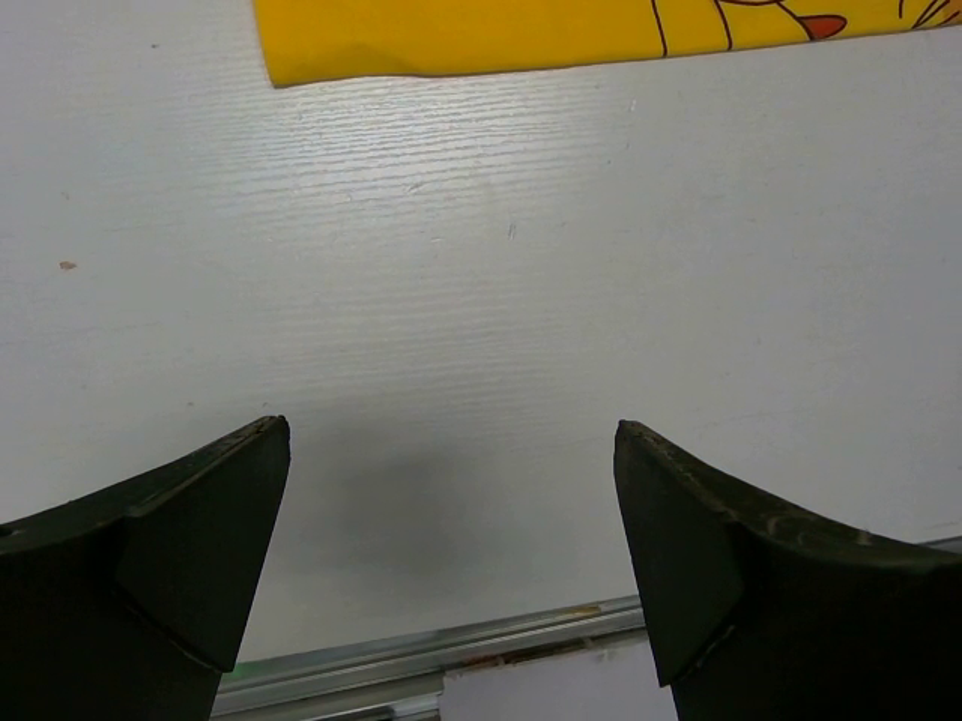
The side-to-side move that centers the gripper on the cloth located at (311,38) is 0.06 m left.
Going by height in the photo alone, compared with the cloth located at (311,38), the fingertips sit lower.
